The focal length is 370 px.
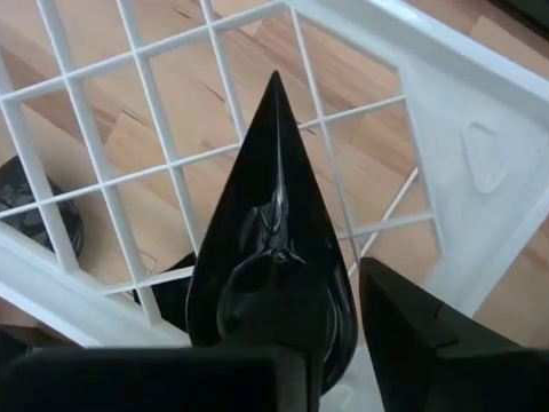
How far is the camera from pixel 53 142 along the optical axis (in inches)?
11.76

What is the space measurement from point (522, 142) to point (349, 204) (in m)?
0.158

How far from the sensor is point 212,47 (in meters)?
0.262

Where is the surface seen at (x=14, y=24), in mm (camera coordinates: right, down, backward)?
(-190, -133, -290)

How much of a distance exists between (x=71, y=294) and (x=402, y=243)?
19.9 centimetres

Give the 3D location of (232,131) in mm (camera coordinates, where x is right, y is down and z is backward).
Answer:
(-29, -53, -268)

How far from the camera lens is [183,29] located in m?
0.264

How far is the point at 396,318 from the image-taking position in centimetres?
7.2

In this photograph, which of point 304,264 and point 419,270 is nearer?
point 304,264

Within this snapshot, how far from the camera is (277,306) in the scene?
0.243ft

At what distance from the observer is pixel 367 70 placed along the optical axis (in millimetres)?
242

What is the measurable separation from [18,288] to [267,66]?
0.192 metres

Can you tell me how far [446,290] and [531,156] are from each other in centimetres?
4.7

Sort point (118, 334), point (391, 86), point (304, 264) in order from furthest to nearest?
1. point (391, 86)
2. point (118, 334)
3. point (304, 264)

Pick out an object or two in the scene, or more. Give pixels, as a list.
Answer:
- teardrop plate (275, 263)

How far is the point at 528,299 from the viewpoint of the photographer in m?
0.243

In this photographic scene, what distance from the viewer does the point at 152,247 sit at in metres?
0.294

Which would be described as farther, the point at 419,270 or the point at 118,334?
the point at 419,270
